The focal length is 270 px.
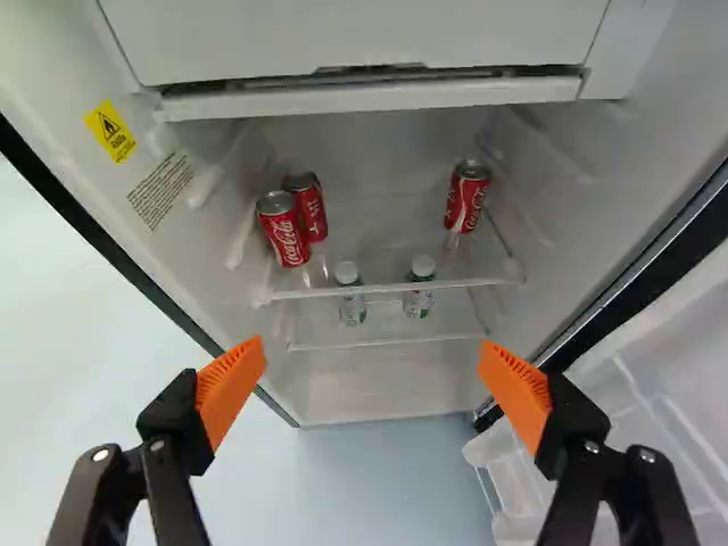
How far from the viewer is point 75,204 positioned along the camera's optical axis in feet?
0.557

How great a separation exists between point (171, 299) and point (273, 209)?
0.165 metres

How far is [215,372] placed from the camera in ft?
0.452

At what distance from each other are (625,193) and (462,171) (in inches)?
8.42

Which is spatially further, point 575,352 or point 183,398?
point 575,352

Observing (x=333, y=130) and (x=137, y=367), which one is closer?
(x=333, y=130)

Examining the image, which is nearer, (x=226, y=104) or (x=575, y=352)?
(x=226, y=104)

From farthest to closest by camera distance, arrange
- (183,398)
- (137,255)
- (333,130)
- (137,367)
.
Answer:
(137,367) → (333,130) → (137,255) → (183,398)

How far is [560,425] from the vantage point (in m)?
0.109

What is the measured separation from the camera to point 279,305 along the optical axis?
19.13 inches

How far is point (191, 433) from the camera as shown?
0.109 m

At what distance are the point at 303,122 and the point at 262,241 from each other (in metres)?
0.229

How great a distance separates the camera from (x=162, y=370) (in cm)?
71.8

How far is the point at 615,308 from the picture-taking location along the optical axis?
0.883 ft

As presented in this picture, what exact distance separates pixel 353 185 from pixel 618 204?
1.427ft

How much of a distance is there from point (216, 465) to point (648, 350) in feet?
2.472

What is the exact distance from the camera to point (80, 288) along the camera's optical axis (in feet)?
2.942

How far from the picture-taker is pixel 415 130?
0.486 m

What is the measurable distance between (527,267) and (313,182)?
33.5cm

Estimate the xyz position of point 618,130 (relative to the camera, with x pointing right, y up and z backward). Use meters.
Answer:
(0.217, 0.138, -0.236)

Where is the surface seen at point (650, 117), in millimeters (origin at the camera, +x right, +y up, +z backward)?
(219, 133, -207)

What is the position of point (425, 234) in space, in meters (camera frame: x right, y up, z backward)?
(0.123, 0.121, -0.655)

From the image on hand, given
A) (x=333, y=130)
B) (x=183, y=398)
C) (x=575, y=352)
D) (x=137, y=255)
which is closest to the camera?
(x=183, y=398)
